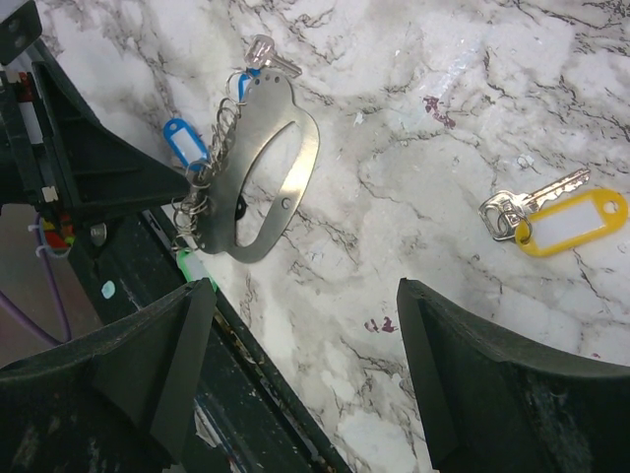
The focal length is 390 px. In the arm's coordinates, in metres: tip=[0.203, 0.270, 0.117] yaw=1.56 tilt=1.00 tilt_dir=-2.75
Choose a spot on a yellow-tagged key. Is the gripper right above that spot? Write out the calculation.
Yellow-tagged key: at (594, 214)
Spot straight below the gripper: (398, 271)
Gap right in the image ~ 0.100 m
Gap up in the image ~ 0.030 m
Image right, in the arm's axes = (cos(yaw), sin(yaw)) = (cos(1.56), sin(1.56)) = (0.011, 1.000)
Image up, in the arm's axes = (-sin(yaw), cos(yaw)) = (-1.000, 0.011)
Move = gap right * image right + gap up * image up = 0.100 * (0.011, 1.000) + 0.030 * (-1.000, 0.011) = (-0.029, 0.100) m
New position = tip + move = (0.203, 0.270) + (-0.029, 0.100) = (0.174, 0.370) m
Length of the move = sqrt((-0.029)**2 + 0.100**2) = 0.104 m
Lined up (within 0.02 m)? 0.104 >= 0.02, so no
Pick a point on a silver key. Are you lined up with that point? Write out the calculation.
Silver key: at (261, 54)
Spot straight below the gripper: (398, 271)
Gap right in the image ~ -0.101 m
Gap up in the image ~ 0.160 m
Image right, in the arm's axes = (cos(yaw), sin(yaw)) = (cos(1.56), sin(1.56)) = (0.011, 1.000)
Image up, in the arm's axes = (-sin(yaw), cos(yaw)) = (-1.000, 0.011)
Move = gap right * image right + gap up * image up = -0.101 * (0.011, 1.000) + 0.160 * (-1.000, 0.011) = (-0.161, -0.099) m
New position = tip + move = (0.203, 0.270) + (-0.161, -0.099) = (0.042, 0.171) m
Length of the move = sqrt((-0.161)**2 + (-0.099)**2) = 0.189 m
Lined up (within 0.02 m)? 0.189 >= 0.02, so no
